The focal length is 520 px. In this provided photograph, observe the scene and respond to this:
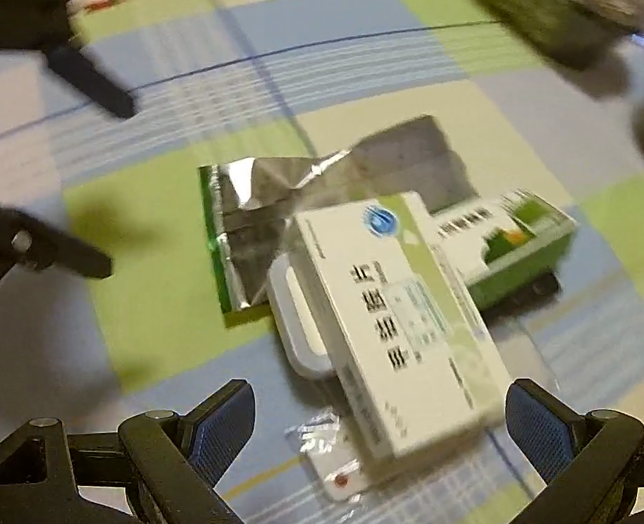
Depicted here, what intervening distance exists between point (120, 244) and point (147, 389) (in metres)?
0.09

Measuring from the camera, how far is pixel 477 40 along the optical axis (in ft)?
1.47

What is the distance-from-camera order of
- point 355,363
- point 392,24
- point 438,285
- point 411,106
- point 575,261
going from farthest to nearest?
point 392,24
point 411,106
point 575,261
point 438,285
point 355,363

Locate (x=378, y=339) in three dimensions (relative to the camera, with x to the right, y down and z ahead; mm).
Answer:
(23, 32, 218)

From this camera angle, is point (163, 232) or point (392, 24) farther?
point (392, 24)

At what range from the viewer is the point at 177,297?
28.6cm

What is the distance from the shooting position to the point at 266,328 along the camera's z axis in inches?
11.23

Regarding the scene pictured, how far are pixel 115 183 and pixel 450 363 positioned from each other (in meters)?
0.23

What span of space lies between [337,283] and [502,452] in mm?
141

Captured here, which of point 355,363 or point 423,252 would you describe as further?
point 423,252

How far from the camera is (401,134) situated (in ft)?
0.99

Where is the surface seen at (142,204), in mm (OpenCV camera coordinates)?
(-111, -35, 311)

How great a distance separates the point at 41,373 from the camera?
9.87 inches

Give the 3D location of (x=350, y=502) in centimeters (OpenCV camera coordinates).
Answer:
(1.3, 12.1, 24.6)

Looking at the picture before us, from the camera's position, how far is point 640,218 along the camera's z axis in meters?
0.38

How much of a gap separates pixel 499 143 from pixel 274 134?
17.3 cm

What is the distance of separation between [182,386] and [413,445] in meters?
0.13

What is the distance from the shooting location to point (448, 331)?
0.748 feet

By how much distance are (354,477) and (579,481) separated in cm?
20.3

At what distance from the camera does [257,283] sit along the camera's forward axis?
26.9cm

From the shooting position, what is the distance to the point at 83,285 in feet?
0.92

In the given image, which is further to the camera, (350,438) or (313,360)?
(350,438)

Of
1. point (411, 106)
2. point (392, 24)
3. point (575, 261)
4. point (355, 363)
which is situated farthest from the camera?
point (392, 24)
